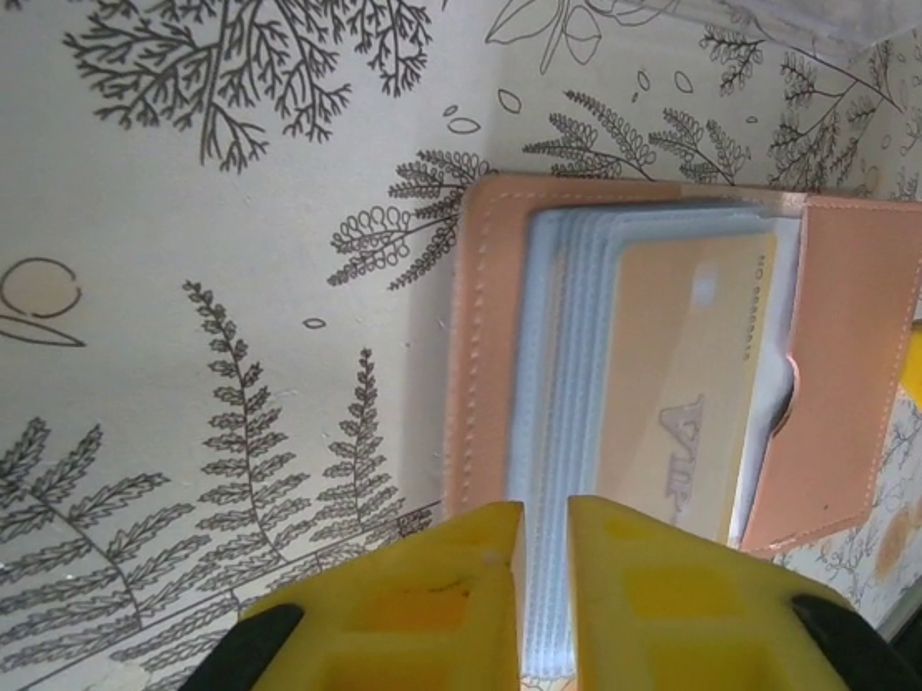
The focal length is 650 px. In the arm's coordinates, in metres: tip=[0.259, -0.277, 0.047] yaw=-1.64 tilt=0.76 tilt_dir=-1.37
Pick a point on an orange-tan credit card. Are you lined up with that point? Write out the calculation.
Orange-tan credit card: at (688, 376)
Where the gripper would land if it went straight down: (444, 462)
Gap right in the image ~ 0.055 m
Gap up in the image ~ 0.004 m
Image right, in the arm's axes = (cos(yaw), sin(yaw)) = (cos(-1.64), sin(-1.64)) = (-0.069, -0.998)
Image up, in the arm's axes = (-sin(yaw), cos(yaw)) = (0.998, -0.069)
Move = gap right * image right + gap up * image up = 0.055 * (-0.069, -0.998) + 0.004 * (0.998, -0.069) = (0.000, -0.055) m
New position = tip + move = (0.259, -0.277) + (0.000, -0.055) = (0.259, -0.332) m
Distance to move = sqrt(0.000**2 + (-0.055)**2) = 0.055 m
Lined up (within 0.02 m)? 0.055 >= 0.02, so no
